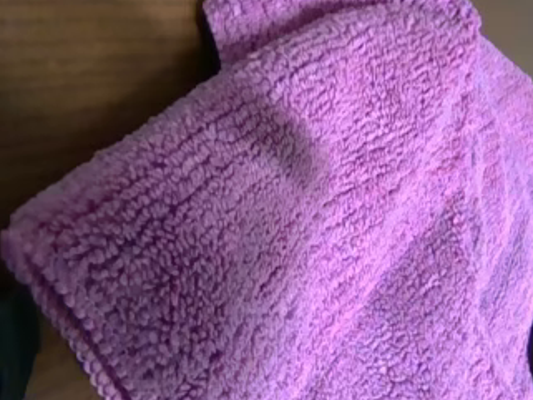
1. How far is the cloth seen at column 288, row 263 beyond where the jaws currently end, along the gripper axis? Round it. Reply in plain English.
Still 0.03 m.
